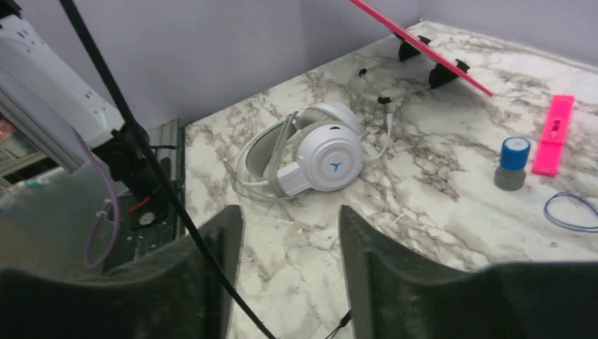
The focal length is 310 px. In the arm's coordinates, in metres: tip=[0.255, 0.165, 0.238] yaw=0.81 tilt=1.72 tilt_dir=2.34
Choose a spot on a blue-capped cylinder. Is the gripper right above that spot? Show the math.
Blue-capped cylinder: at (515, 159)
Spot straight below the gripper: below the picture
Gap right in the picture ≈ 0.212 m
Gap up in the picture ≈ 0.170 m
Picture right, in the arm's axes = (cos(yaw), sin(yaw)) = (cos(0.81), sin(0.81)) = (0.689, 0.724)
Picture up, in the arm's axes = (-sin(yaw), cos(yaw)) = (-0.724, 0.689)
Move = gap right × picture right + gap up × picture up = 0.212 × (0.689, 0.724) + 0.170 × (-0.724, 0.689) = (0.023, 0.271) m
Goal = tip + move = (0.255, 0.165) + (0.023, 0.271) = (0.278, 0.436) m
Length of the move = √(0.023² + 0.271²) = 0.272 m
Lined up (within 0.02 m)? 0.272 ≥ 0.02, so no
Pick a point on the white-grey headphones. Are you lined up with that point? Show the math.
White-grey headphones: at (325, 159)
Spot straight below the gripper: below the picture
Gap right in the picture ≈ -0.004 m
Gap up in the picture ≈ 0.226 m
Picture right, in the arm's axes = (cos(yaw), sin(yaw)) = (cos(0.81), sin(0.81)) = (0.689, 0.724)
Picture up, in the arm's axes = (-sin(yaw), cos(yaw)) = (-0.724, 0.689)
Move = gap right × picture right + gap up × picture up = -0.004 × (0.689, 0.724) + 0.226 × (-0.724, 0.689) = (-0.166, 0.153) m
Goal = tip + move = (0.255, 0.165) + (-0.166, 0.153) = (0.089, 0.318) m
Length of the move = √((-0.166)² + 0.153²) = 0.226 m
Lined up (within 0.02 m)? 0.226 ≥ 0.02, so no
